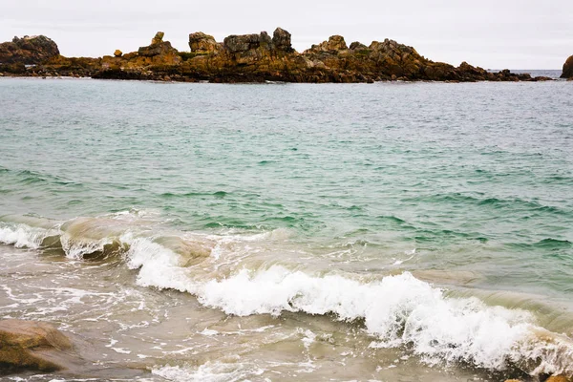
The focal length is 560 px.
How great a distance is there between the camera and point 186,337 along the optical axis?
970cm

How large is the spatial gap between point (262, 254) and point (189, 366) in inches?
200

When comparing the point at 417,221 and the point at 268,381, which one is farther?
the point at 417,221

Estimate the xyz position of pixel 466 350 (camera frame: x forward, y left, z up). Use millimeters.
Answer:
(9062, -2907, -2583)

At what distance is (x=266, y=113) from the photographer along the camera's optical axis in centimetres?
5531

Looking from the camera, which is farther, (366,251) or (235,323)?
(366,251)

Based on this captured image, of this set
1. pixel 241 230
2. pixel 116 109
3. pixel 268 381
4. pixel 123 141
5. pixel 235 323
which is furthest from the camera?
pixel 116 109

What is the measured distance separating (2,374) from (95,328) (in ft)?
7.52

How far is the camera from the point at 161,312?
10852 mm

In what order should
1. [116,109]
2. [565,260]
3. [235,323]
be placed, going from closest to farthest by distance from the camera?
[235,323]
[565,260]
[116,109]

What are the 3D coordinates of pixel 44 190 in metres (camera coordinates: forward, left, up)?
(20.66, 8.91, 0.02)

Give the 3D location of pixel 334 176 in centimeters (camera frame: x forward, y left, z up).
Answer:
(2388, -205, 63)

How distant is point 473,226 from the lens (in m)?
15.9

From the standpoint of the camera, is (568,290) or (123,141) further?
(123,141)

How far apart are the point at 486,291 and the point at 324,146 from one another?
22.3 meters

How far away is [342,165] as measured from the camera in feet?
86.4

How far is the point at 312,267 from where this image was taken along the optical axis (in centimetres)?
1235

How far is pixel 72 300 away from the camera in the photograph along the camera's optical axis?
36.9 ft

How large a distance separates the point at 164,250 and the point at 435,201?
9807 millimetres

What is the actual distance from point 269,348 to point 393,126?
35.8 m

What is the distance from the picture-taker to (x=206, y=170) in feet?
82.5

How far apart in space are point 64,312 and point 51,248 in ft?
15.2

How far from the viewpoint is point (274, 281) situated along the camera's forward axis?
11.8m
